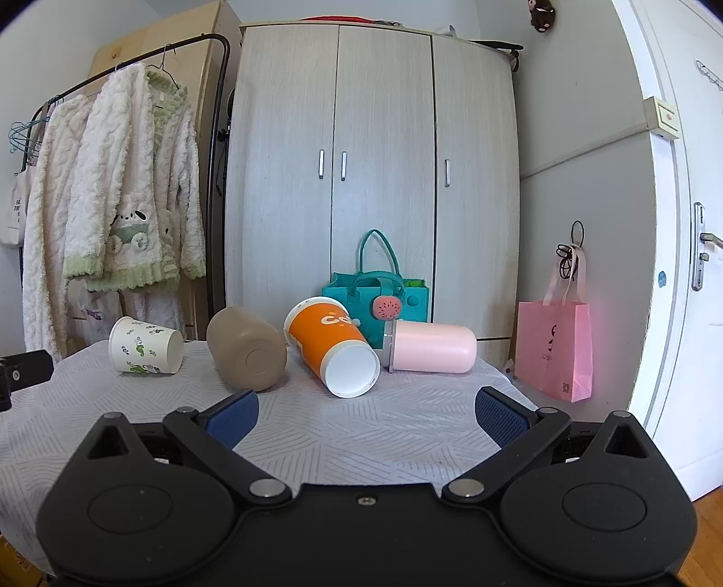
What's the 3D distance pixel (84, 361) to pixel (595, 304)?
1.086 metres
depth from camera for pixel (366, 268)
1.073 metres
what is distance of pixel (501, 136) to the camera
1.062 metres
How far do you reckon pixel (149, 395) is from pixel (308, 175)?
0.886 metres
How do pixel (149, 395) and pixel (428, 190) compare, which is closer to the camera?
pixel (149, 395)
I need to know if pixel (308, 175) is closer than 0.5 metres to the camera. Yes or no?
no
